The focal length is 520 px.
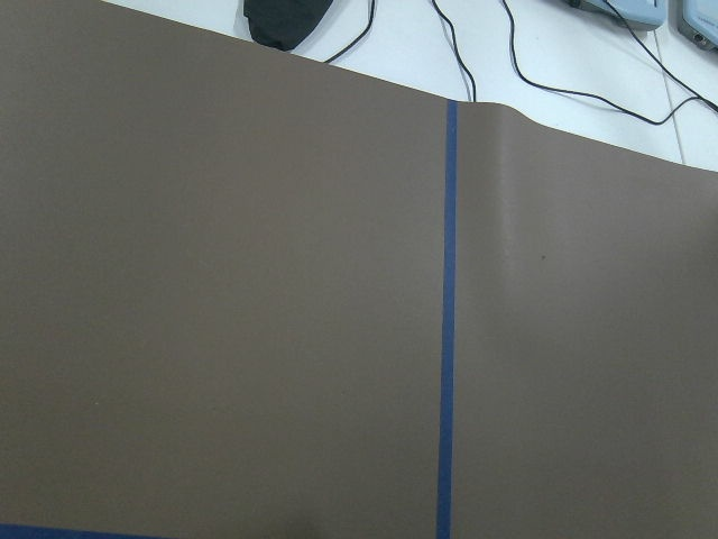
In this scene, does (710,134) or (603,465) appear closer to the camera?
(603,465)

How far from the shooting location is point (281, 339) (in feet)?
1.211

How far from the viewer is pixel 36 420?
0.309 meters

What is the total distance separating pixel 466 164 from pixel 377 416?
0.800 ft

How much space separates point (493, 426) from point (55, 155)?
1.233 feet

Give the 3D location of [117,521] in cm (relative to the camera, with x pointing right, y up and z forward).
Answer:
(-14.0, -14.5, 30.2)

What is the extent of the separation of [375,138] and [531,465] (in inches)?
11.58

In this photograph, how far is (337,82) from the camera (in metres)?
0.473

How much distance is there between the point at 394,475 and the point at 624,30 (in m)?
0.801

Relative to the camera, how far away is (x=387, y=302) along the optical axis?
1.322 feet

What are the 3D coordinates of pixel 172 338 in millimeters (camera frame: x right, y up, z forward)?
(-125, -45, 349)

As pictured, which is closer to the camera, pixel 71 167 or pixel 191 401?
pixel 191 401

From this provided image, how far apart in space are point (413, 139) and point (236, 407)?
278 mm

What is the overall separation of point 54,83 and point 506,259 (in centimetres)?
38.7

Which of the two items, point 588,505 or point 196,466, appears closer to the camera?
point 196,466

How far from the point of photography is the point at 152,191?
0.384 metres

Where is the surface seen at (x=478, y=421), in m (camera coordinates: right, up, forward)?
(0.089, -0.111, 0.387)

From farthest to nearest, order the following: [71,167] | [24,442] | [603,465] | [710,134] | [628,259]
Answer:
1. [710,134]
2. [628,259]
3. [603,465]
4. [71,167]
5. [24,442]

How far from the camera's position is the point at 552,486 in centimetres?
38.4

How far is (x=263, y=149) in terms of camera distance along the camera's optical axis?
0.424 metres

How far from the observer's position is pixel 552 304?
446mm

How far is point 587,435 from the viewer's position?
40.8 cm

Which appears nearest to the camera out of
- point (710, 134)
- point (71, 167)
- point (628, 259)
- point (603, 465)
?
point (71, 167)
